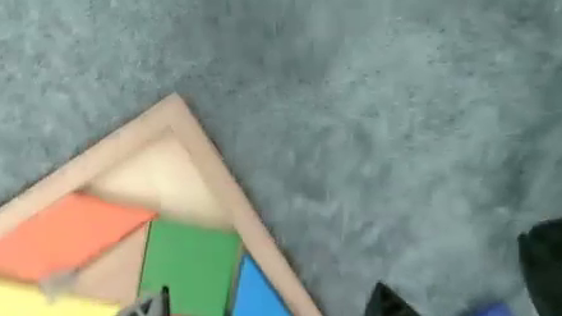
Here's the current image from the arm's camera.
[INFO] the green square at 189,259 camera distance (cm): 22
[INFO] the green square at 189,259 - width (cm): 3
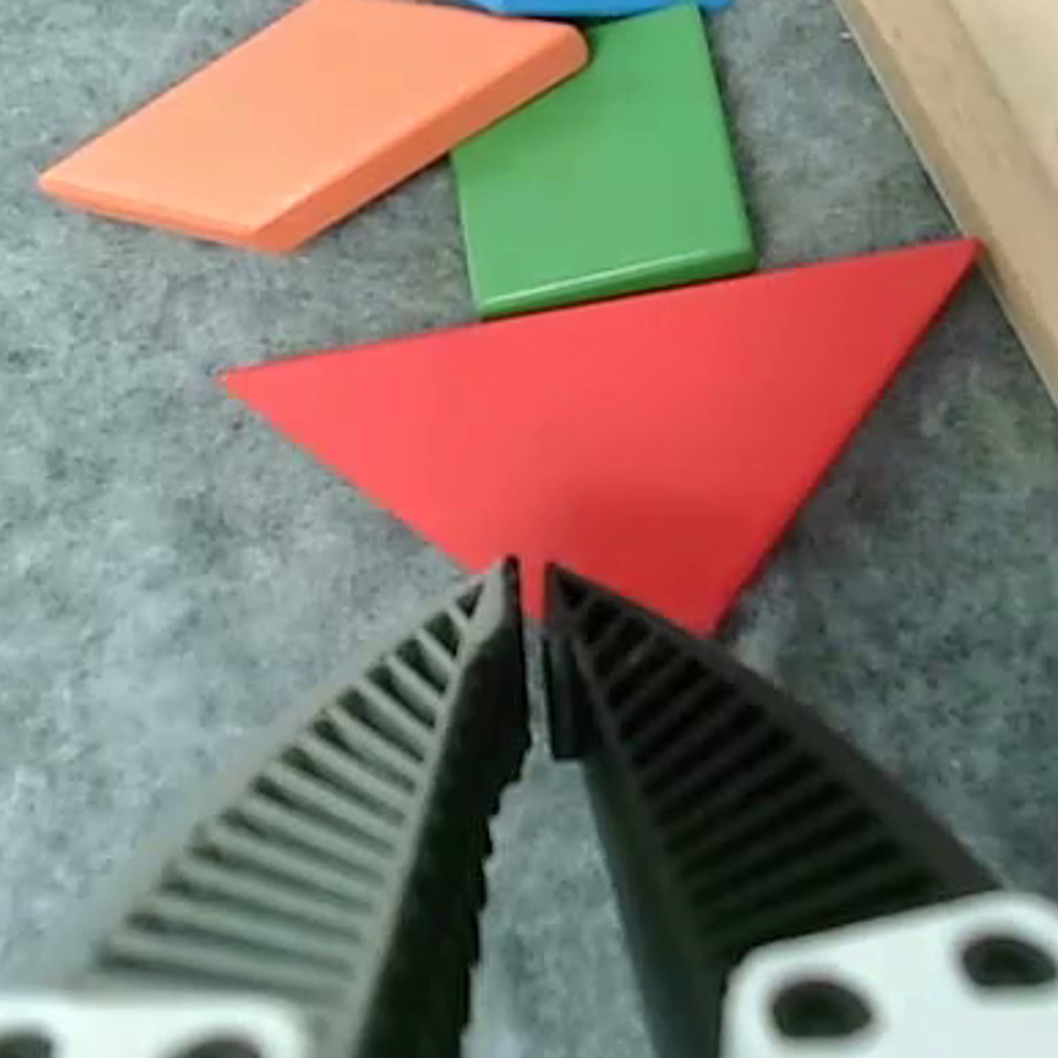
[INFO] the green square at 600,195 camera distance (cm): 16
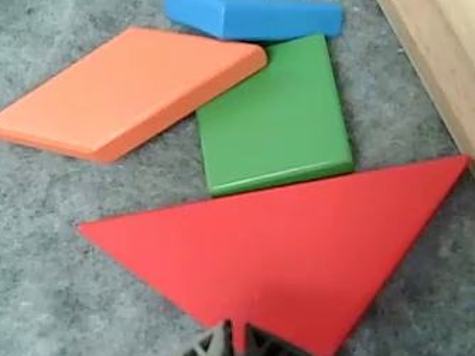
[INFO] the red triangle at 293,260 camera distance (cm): 15
